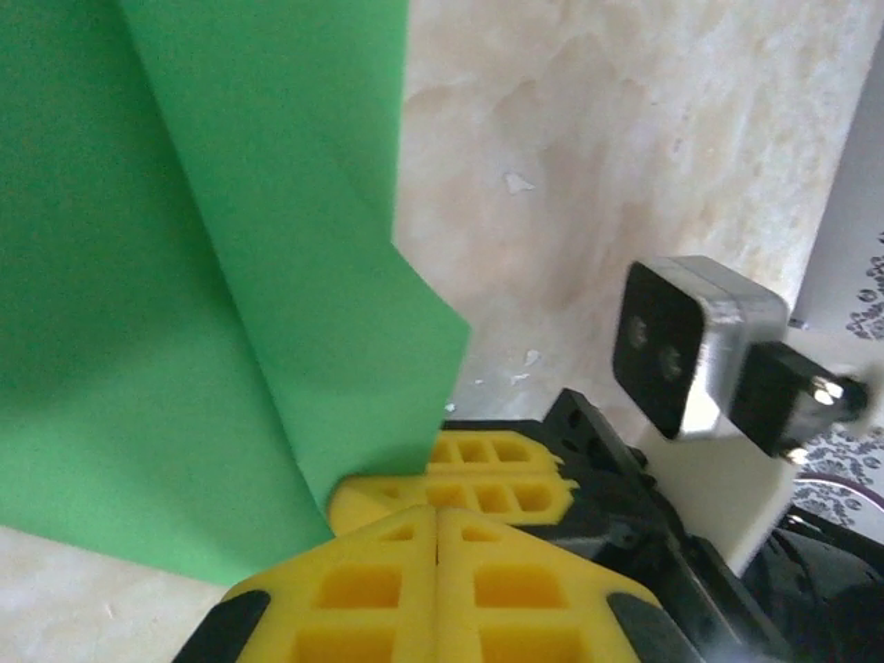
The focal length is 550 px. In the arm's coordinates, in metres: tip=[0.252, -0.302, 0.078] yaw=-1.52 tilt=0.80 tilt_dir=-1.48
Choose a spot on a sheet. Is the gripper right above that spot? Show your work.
Sheet: pixel (207, 276)
Spot straight below the gripper: (273, 414)
Gap right in the image ~ -0.007 m
Gap up in the image ~ 0.034 m
Image right, in the arm's axes = (cos(yaw), sin(yaw)) = (cos(-1.52), sin(-1.52)) = (0.051, -0.999)
Image up, in the arm's axes = (-sin(yaw), cos(yaw)) = (0.999, 0.051)
Move = gap right * image right + gap up * image up = -0.007 * (0.051, -0.999) + 0.034 * (0.999, 0.051) = (0.034, 0.009) m
Target = tip + move = (0.252, -0.302) + (0.034, 0.009) = (0.286, -0.293) m
Distance to move = sqrt(0.034**2 + 0.009**2) = 0.035 m
Lined up (within 0.02 m)? 0.035 >= 0.02, so no
